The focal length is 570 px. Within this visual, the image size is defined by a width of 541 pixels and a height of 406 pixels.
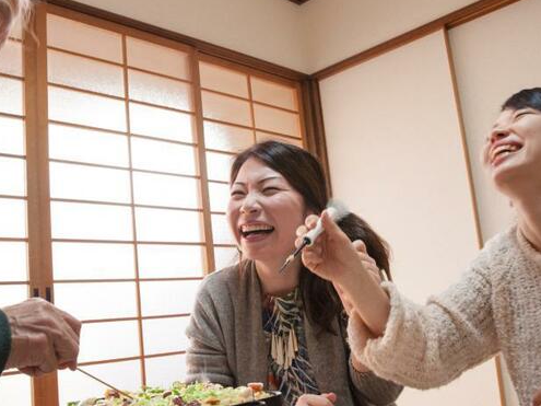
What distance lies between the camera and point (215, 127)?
4456 millimetres

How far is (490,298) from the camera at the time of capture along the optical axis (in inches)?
62.2

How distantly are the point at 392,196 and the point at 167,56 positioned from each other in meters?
2.03

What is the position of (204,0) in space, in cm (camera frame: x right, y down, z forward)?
(-51, -156, 445)

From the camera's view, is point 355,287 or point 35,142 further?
point 35,142

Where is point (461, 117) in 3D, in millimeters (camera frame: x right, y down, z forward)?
(1357, -606, 4218)

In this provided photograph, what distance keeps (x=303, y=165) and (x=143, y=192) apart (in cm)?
193

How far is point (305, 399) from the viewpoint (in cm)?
141

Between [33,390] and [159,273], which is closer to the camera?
[33,390]

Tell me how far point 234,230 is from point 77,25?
7.49 feet

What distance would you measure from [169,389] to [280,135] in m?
3.78

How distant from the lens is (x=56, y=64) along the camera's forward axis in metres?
3.50

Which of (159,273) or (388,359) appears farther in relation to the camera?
(159,273)

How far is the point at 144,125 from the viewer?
12.8 ft

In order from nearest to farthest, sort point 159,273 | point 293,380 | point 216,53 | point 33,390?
point 293,380 → point 33,390 → point 159,273 → point 216,53

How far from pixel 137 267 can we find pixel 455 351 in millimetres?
2521

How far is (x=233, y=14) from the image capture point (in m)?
4.67

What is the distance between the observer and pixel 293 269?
2007 mm

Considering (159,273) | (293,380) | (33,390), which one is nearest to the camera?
(293,380)

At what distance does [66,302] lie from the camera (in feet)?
10.7

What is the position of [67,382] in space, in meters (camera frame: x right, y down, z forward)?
(-1.16, 1.02, 3.18)

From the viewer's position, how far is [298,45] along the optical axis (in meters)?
5.23

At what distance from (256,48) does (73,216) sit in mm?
2231
